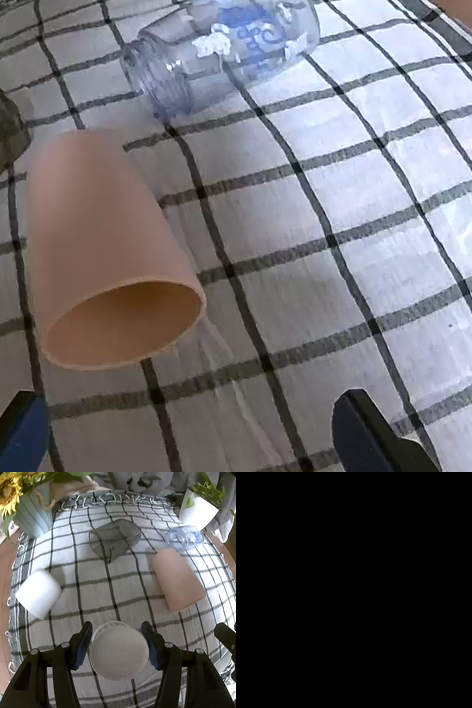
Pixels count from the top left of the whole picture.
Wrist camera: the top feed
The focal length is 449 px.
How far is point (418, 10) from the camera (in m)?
0.315
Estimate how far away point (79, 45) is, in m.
0.343
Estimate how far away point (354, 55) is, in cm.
30.0
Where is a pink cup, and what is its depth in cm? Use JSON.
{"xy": [104, 251], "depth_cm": 17.5}
